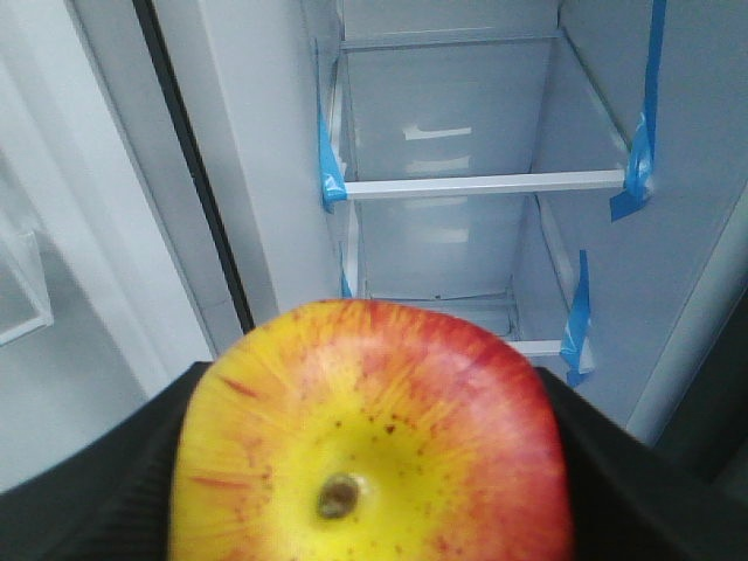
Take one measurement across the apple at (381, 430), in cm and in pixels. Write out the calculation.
Real size: about 5.8 cm
Edges: (182, 430), (556, 430)
Size in the image = 556 - 182 = 374 px
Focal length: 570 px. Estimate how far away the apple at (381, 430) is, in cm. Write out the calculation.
Distance = focal length * real size / size in the image = 570 * 5.8 / 374 = 8.8 cm
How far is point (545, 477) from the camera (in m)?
0.08
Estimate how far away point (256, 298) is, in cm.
33.3
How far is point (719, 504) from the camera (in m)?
0.07
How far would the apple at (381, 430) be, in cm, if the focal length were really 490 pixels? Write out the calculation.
Distance = focal length * real size / size in the image = 490 * 5.8 / 374 = 7.6 cm
